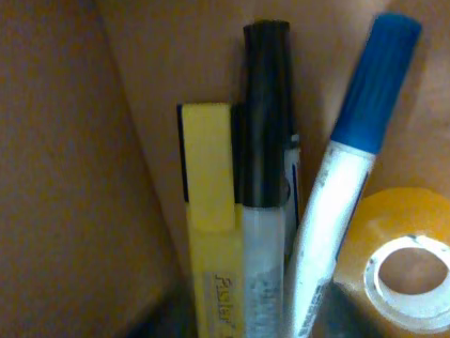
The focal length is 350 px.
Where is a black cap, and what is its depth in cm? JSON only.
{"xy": [266, 116], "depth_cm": 9.9}
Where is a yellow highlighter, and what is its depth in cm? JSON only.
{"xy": [204, 119], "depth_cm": 10.5}
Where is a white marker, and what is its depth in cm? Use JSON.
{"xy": [356, 139], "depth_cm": 10.2}
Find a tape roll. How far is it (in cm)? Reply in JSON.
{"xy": [435, 322], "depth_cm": 12.1}
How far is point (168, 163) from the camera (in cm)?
13.2
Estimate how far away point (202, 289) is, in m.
0.12
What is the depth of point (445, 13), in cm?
10.7
